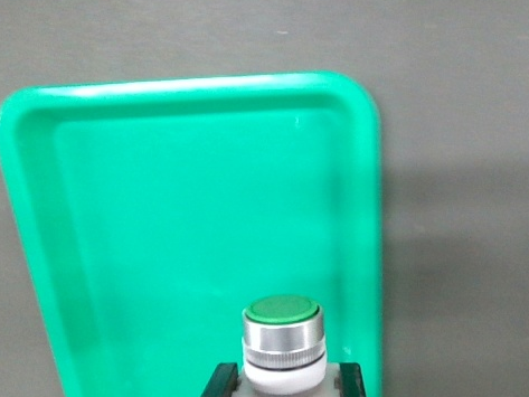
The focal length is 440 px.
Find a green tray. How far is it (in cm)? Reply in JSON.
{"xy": [175, 201], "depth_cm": 33.7}
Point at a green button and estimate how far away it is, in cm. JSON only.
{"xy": [274, 310], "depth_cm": 14.7}
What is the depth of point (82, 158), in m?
0.33
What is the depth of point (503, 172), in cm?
32.8
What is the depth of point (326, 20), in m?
0.30
